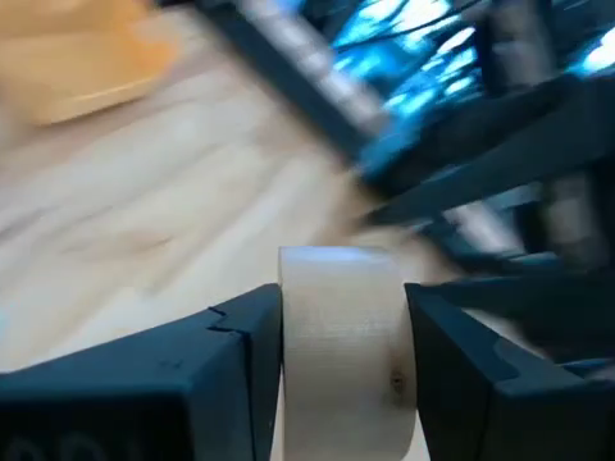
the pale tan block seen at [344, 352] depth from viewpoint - 9.0 cm.
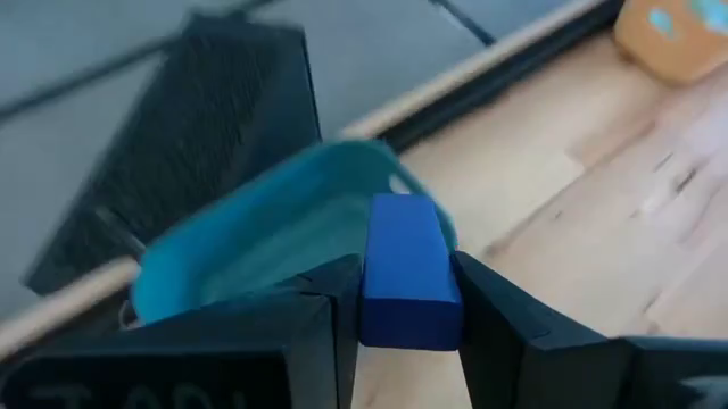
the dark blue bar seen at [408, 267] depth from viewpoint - 9.7 cm.
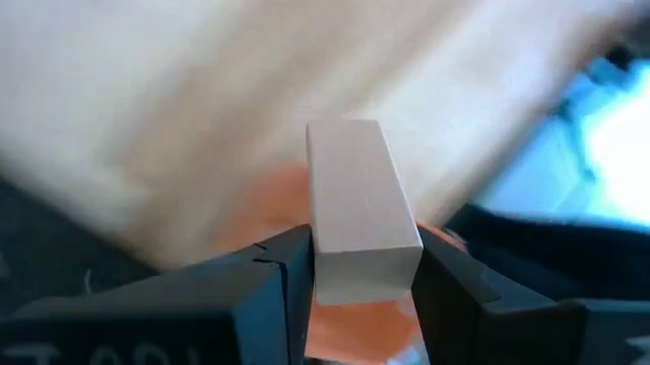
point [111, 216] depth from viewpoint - 19.5 cm.
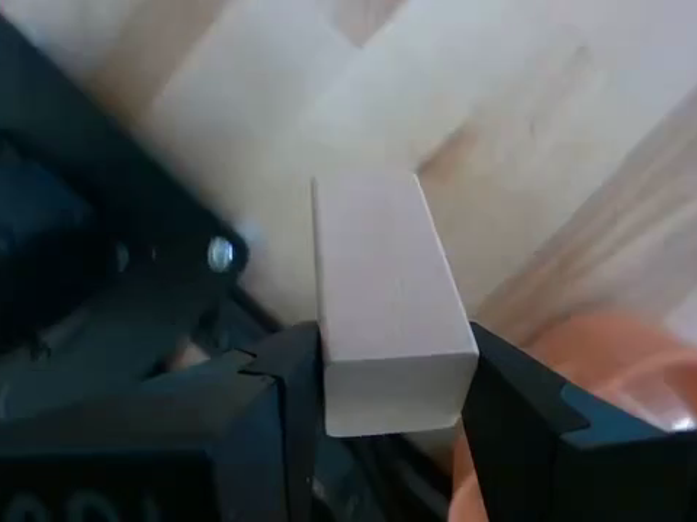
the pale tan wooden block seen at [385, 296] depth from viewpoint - 9.7 cm.
